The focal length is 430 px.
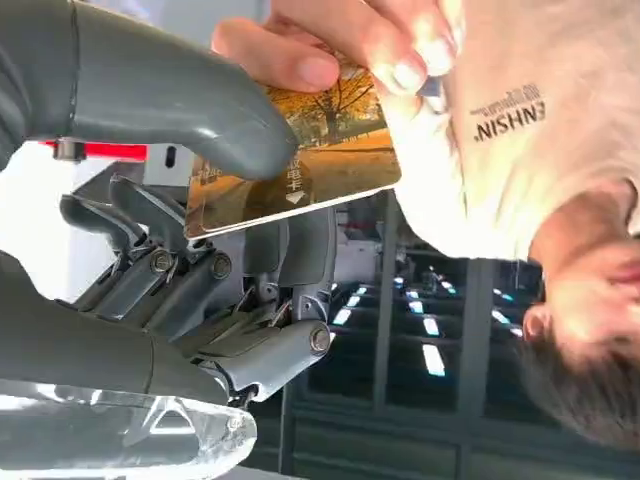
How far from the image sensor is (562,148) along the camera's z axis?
61.9cm

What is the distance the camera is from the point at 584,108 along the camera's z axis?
2.011 ft

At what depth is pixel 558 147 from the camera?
621mm

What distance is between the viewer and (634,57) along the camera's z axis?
1.987 feet

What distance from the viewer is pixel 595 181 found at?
0.610 metres
